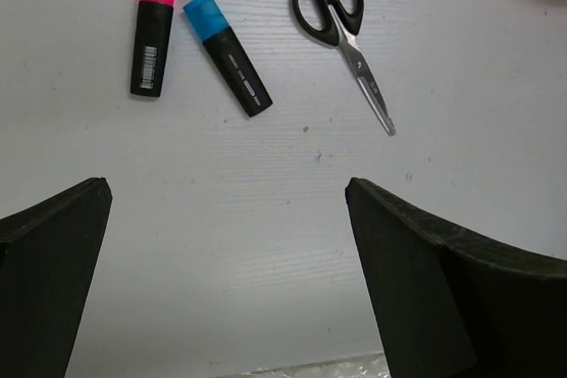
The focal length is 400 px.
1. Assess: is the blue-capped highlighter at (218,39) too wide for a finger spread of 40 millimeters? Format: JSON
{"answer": false}
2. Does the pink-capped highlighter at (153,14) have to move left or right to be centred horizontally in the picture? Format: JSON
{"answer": "right"}
